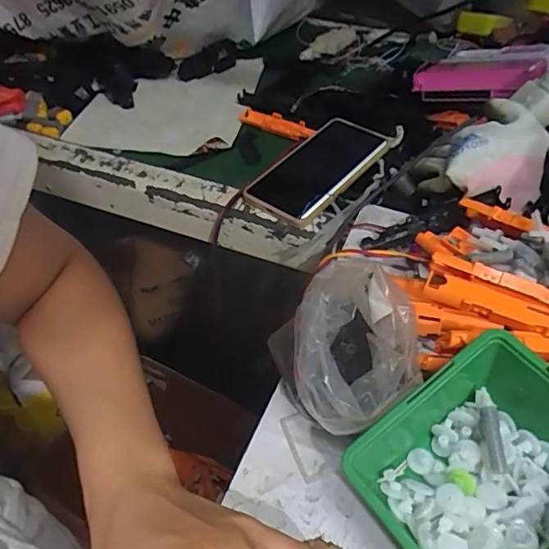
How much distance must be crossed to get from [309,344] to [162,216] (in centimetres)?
28.8

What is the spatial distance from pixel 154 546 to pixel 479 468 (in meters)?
0.19

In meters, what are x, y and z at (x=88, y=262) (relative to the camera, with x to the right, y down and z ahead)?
(-0.139, -0.009, 0.385)

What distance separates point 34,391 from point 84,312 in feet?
1.74

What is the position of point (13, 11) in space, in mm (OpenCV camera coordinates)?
(-328, -330, 645)

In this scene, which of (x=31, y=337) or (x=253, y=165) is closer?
(x=31, y=337)

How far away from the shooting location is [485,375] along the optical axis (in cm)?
32.1

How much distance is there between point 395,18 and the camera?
81.1cm

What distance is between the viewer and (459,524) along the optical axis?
0.908 ft

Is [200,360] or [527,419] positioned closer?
[527,419]

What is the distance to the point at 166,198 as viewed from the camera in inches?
20.49

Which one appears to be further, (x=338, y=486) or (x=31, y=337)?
(x=31, y=337)

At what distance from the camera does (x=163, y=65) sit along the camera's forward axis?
2.308 ft

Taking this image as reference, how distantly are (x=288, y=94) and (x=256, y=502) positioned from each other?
21.07 inches

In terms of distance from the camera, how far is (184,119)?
2.087 ft

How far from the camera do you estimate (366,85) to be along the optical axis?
2.173 feet

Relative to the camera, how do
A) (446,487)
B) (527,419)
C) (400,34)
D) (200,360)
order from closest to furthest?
(446,487) → (527,419) → (400,34) → (200,360)

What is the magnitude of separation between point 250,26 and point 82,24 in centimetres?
22.4

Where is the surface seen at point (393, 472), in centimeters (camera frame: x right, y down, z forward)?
(7.0, 11.6, 30.2)

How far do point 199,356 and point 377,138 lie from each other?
754 mm

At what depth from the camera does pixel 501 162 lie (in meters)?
0.42

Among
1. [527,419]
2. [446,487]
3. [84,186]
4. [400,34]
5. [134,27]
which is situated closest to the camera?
[446,487]

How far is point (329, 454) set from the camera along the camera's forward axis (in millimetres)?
321
